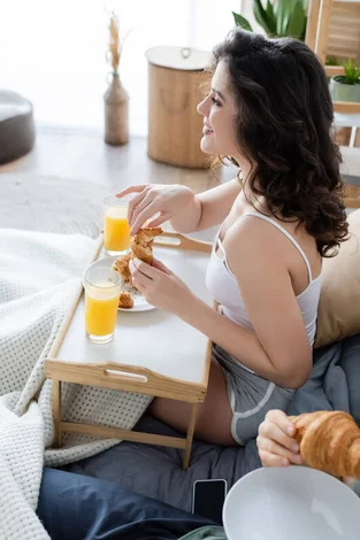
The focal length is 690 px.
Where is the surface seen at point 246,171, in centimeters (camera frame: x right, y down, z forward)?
(14, -20, 141)

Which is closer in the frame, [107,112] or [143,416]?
[143,416]

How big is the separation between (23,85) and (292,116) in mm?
2865

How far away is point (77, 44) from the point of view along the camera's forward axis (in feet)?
11.9

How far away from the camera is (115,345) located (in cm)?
135

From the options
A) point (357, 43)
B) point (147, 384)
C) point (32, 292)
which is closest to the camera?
point (147, 384)

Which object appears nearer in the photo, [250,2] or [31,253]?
[31,253]

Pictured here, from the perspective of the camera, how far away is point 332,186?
1372 mm

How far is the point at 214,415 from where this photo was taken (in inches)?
55.8

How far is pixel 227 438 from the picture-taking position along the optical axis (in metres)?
1.43

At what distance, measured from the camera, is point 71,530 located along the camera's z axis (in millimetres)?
1190

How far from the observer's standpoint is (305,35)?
2.80 meters

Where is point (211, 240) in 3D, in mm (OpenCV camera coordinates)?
(125, -118, 2777)

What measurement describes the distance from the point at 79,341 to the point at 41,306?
31 centimetres

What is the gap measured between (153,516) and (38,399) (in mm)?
371

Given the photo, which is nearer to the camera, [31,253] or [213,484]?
[213,484]

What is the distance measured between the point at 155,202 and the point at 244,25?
1606 millimetres

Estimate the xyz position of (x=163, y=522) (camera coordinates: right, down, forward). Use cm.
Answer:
(-3, 42, 117)

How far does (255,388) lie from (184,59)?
222 cm

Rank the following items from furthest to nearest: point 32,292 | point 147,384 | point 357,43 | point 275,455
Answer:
point 357,43 → point 32,292 → point 147,384 → point 275,455

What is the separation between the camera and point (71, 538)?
119 cm

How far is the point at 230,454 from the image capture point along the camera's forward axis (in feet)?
4.61

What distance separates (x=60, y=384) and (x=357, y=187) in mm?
1652
